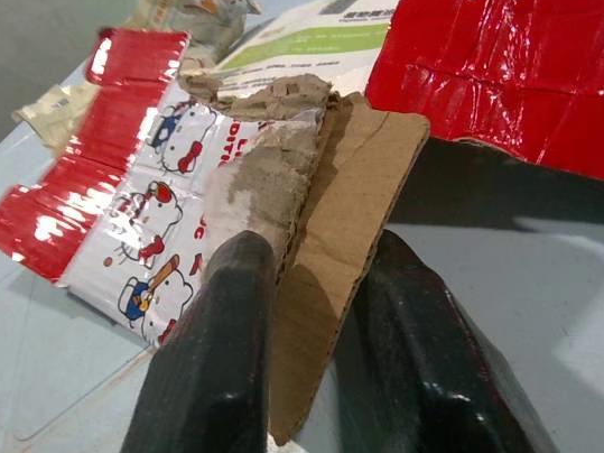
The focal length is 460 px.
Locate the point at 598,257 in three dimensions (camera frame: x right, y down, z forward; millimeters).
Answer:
(59, 6, 93)

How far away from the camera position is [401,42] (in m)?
0.12

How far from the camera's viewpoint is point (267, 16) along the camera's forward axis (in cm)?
28.3

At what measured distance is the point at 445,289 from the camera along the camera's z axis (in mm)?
83

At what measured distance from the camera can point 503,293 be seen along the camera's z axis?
9.4cm

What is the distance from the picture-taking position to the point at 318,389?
9.7 cm

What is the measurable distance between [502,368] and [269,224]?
0.194ft

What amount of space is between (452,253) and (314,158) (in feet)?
0.13

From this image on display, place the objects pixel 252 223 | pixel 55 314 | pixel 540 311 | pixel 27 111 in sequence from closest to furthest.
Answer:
pixel 540 311
pixel 252 223
pixel 55 314
pixel 27 111

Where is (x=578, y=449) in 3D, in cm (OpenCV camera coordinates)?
(4.5, 3.6, 7.5)

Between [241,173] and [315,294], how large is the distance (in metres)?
0.04

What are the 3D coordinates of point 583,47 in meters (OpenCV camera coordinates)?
(0.058, -0.037, 0.095)

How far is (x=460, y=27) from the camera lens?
11.1cm

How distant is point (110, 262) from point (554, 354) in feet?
0.40

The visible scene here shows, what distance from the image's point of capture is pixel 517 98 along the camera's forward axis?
0.10 metres

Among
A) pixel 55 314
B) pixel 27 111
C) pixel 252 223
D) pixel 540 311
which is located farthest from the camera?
pixel 27 111

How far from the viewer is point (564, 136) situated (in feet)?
0.28

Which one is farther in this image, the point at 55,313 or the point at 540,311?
the point at 55,313

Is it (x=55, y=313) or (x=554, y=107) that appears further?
(x=55, y=313)

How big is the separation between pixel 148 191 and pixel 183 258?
0.141 feet

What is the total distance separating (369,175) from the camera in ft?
0.34

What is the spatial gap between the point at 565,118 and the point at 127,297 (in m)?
0.12

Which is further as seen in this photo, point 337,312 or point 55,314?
point 55,314
